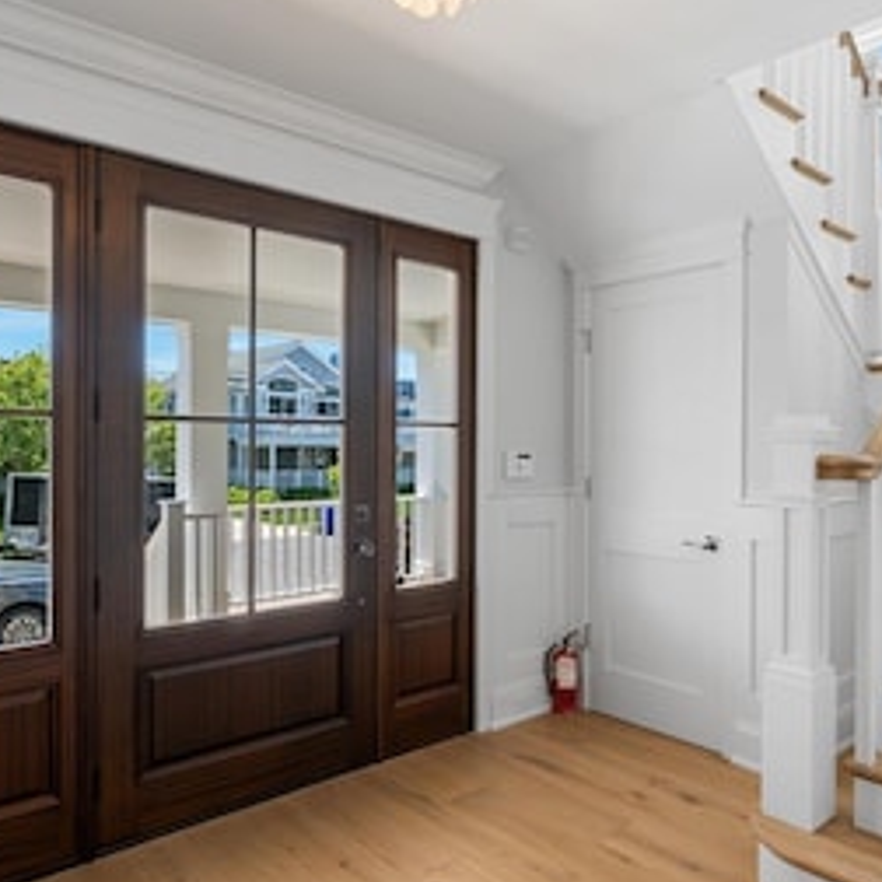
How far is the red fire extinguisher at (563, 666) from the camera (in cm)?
379.7
